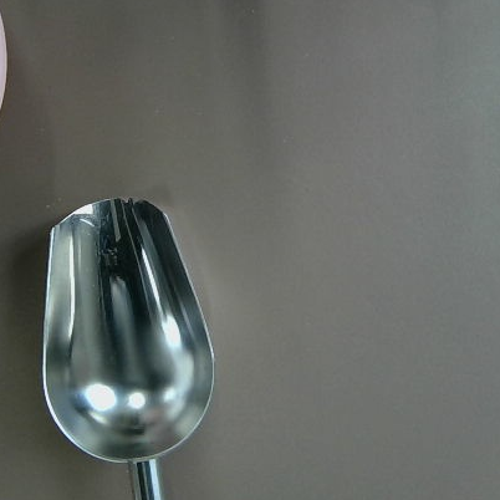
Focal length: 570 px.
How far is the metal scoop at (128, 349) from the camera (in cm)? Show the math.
Physical size ≈ 15.3 cm
Endpoints: (128, 199), (128, 463)
Size in pixels = 463 − 199 = 264 px
Distance from the camera = focal length × physical size ÷ size in pixels = 570 × 15.3 ÷ 264 = 33.0 cm
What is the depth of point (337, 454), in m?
0.372
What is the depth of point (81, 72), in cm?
35.7
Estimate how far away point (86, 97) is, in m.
0.358
